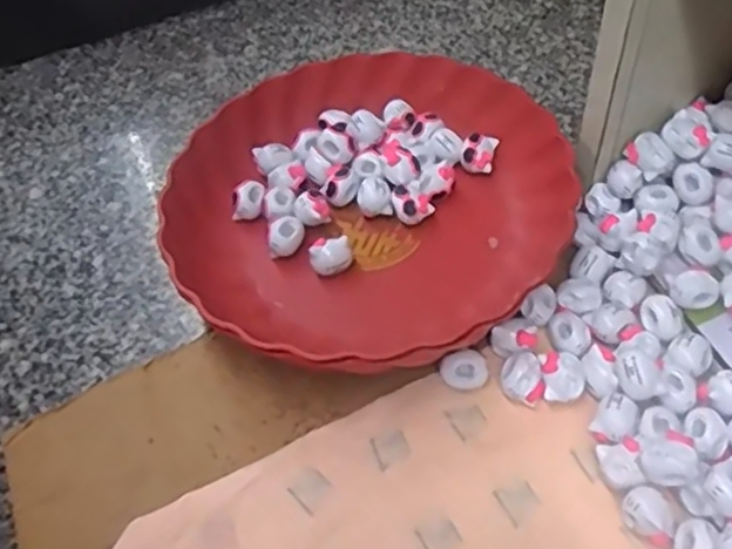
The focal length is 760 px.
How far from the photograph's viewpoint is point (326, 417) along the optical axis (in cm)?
41.6

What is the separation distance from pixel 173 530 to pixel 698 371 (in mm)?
275

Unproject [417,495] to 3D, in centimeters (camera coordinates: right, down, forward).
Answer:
(2.5, 10.6, 38.9)

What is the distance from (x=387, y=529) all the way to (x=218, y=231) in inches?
7.89

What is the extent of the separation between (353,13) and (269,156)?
20.3 cm

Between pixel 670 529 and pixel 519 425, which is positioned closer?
pixel 670 529

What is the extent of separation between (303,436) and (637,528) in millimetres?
167

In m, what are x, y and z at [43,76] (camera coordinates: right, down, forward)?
(-0.265, -0.163, 0.610)

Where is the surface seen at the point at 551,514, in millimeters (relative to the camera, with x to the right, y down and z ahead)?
(89, 113, 381)

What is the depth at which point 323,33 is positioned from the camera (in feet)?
2.026

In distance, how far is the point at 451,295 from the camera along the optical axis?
1.444ft

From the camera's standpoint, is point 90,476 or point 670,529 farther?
point 90,476

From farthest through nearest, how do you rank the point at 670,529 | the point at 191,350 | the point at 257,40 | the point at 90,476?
the point at 257,40, the point at 191,350, the point at 90,476, the point at 670,529

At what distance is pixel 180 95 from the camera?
584 millimetres

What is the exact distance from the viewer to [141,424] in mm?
421

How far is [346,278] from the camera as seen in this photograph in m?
0.459

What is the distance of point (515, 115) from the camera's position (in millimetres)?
484

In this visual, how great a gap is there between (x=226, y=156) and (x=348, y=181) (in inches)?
3.30

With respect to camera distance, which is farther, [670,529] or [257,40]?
[257,40]

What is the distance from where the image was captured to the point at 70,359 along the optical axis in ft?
1.496

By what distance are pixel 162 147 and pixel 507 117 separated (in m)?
0.250

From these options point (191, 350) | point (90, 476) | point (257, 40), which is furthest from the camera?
point (257, 40)

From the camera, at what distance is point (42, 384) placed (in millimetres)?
448
